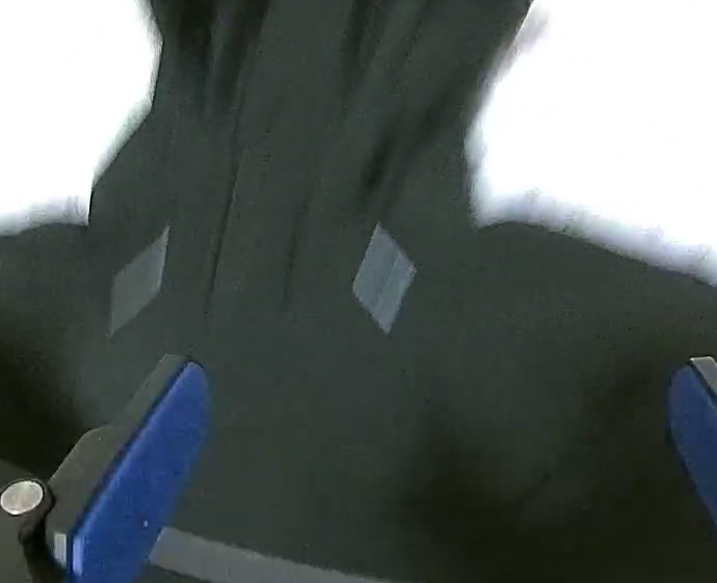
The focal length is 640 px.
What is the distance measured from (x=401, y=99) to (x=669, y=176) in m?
0.162

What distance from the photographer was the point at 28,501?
0.263ft

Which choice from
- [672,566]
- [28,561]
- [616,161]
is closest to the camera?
[28,561]

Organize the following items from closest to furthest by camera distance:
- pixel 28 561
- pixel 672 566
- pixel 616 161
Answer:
pixel 28 561 → pixel 672 566 → pixel 616 161

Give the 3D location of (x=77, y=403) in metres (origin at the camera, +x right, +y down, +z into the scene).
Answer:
(-0.153, 0.065, 0.323)

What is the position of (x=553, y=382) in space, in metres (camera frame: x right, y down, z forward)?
(0.088, 0.044, 0.284)

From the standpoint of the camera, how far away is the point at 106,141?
44.7 centimetres

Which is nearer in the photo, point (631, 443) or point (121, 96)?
point (631, 443)

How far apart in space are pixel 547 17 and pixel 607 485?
0.309m

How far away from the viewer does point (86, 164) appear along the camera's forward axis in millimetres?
445

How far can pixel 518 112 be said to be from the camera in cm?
37.8

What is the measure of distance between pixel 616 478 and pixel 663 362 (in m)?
0.060

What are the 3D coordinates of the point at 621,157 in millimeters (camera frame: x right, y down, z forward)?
(154, -76, 348)

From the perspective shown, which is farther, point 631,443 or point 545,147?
point 545,147

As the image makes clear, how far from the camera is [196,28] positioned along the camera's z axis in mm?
379

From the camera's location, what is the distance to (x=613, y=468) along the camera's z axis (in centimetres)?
25.9

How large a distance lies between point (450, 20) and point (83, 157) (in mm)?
291

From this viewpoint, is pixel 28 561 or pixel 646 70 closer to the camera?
pixel 28 561

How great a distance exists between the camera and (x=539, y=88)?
1.251 feet

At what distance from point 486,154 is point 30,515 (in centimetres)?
33.5

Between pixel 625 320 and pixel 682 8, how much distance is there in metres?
0.239

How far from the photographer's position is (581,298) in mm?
301

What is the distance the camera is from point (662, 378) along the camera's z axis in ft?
0.889
